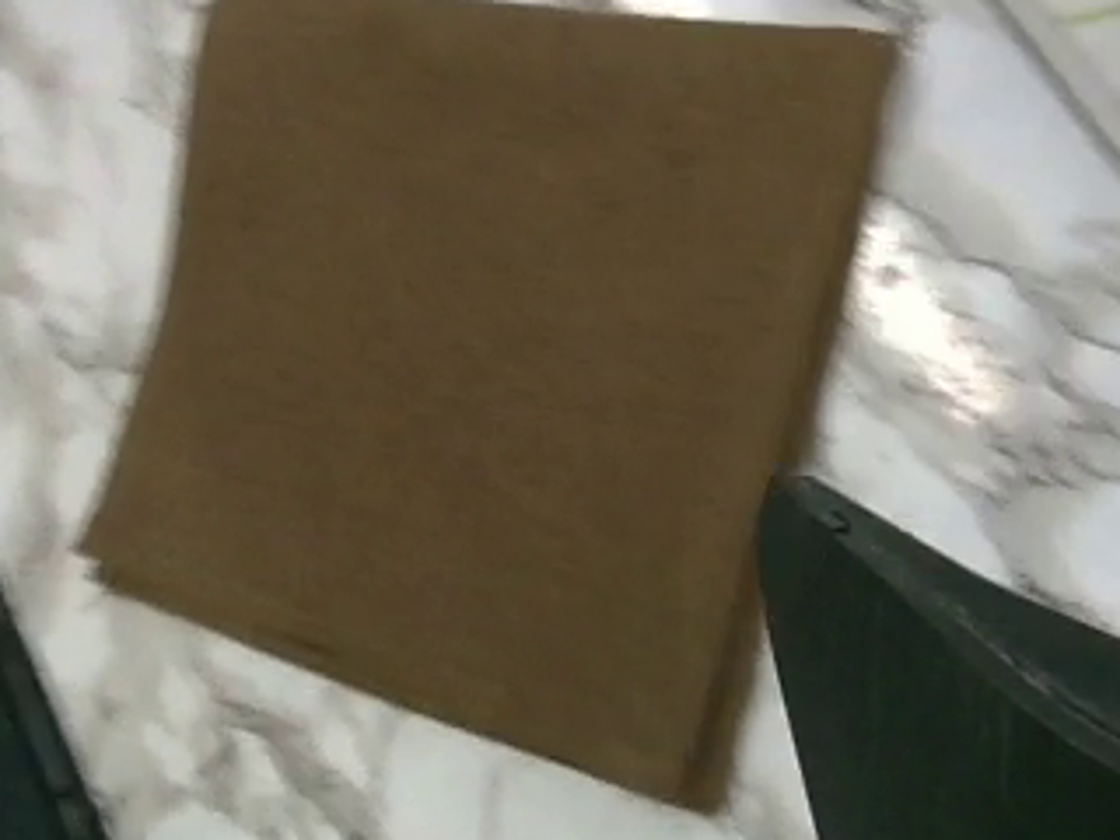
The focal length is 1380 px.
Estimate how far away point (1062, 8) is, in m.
0.41
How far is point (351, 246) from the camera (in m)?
0.49
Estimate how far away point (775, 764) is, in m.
0.40
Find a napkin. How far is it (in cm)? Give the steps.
Pixel: (505, 285)
Edges: (396, 700), (559, 12)
Apparent size = sqrt((559 - 396)^2 + (700 - 12)^2) = 707 px
True size: about 23.4 cm
Distance from the camera = focal length * true size / apparent size = 1380 * 23.4 / 707 = 45.7 cm
